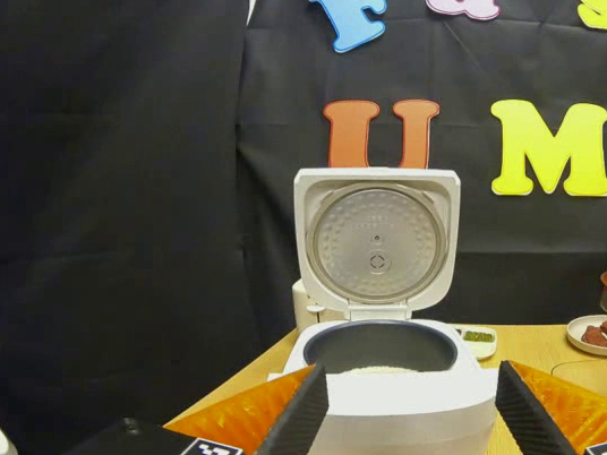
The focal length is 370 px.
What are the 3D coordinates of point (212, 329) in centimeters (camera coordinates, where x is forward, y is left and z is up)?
(94.3, 26.7, -31.0)

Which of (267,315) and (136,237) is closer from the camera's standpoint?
(136,237)

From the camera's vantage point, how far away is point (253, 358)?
1.047 meters

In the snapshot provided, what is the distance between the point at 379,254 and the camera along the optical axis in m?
0.490

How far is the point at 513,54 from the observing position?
750 mm

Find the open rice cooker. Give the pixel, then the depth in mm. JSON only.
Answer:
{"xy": [390, 397], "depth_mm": 265}

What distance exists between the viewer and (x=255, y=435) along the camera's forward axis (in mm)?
98

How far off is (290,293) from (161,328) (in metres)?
0.388

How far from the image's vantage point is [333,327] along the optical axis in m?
0.496

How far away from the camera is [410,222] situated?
466mm

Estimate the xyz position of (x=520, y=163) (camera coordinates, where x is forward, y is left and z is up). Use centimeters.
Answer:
(77.2, -53.4, 18.5)

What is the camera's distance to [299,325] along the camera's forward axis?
0.692m

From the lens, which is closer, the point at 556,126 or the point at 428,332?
the point at 428,332

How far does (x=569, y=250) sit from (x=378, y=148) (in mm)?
589

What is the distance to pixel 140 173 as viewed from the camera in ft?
2.590

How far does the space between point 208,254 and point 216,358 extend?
0.327 meters

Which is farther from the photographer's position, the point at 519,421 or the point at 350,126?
the point at 350,126

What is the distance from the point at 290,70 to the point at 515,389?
41.91 inches
